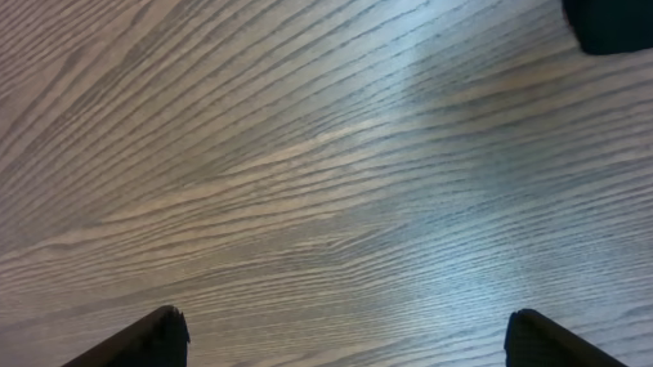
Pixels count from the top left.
The 3D distance between the spot at (x=454, y=205) and the spot at (x=566, y=61) comes to 10.1cm.
Comparing the spot at (x=444, y=150) with the spot at (x=110, y=309), the object at greater depth is the spot at (x=110, y=309).
In the comparison between the spot at (x=566, y=61) and the spot at (x=454, y=205), the closer to the camera is the spot at (x=566, y=61).
The scene depth at the spot at (x=269, y=340) is 35.5cm.
The spot at (x=153, y=49) sits 28.2cm from the camera.
The camera sees the spot at (x=378, y=353) at a depth of 32.3cm.
A straight line from the spot at (x=153, y=49) to the spot at (x=269, y=340) would be 24.3cm long.
The vector from the spot at (x=110, y=309) to the spot at (x=444, y=150) has a length of 35.1cm.
